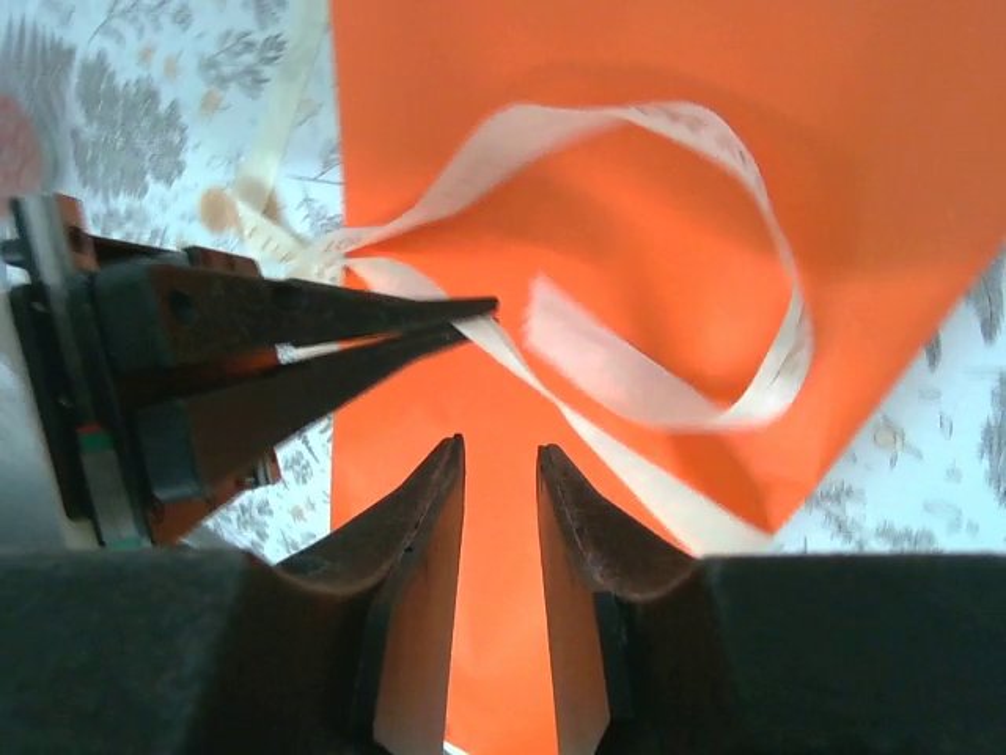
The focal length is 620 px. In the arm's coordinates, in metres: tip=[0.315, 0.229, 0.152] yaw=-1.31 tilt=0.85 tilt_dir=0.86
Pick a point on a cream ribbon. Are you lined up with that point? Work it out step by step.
Cream ribbon: at (631, 384)
Going straight down, the gripper lands at: (649, 382)
Offset right in the image ≈ -0.007 m
Offset up in the image ≈ -0.001 m
Image right, in the arm's axes = (cos(yaw), sin(yaw)) = (cos(-1.31), sin(-1.31)) = (0.258, -0.966)
Image up, in the arm's axes = (-sin(yaw), cos(yaw)) = (0.966, 0.258)
Move = offset right × image right + offset up × image up = -0.007 × (0.258, -0.966) + (-0.001) × (0.966, 0.258) = (-0.003, 0.007) m
Target = tip + move = (0.315, 0.229) + (-0.003, 0.007) = (0.312, 0.236) m
Length of the move = √((-0.003)² + 0.007²) = 0.008 m
Lined up (within 0.02 m)? 0.008 < 0.02, so yes
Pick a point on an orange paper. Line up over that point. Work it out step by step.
Orange paper: at (868, 106)
Going straight down, the gripper lands at: (649, 382)
Offset right in the image ≈ 0.064 m
Offset up in the image ≈ 0.089 m
Image right, in the arm's axes = (cos(yaw), sin(yaw)) = (cos(-1.31), sin(-1.31)) = (0.258, -0.966)
Image up, in the arm's axes = (-sin(yaw), cos(yaw)) = (0.966, 0.258)
Move = offset right × image right + offset up × image up = 0.064 × (0.258, -0.966) + 0.089 × (0.966, 0.258) = (0.102, -0.039) m
Target = tip + move = (0.315, 0.229) + (0.102, -0.039) = (0.417, 0.190) m
Length of the move = √(0.102² + (-0.039)²) = 0.109 m
Lined up before the move (within 0.02 m)? 0.109 ≥ 0.02, so no
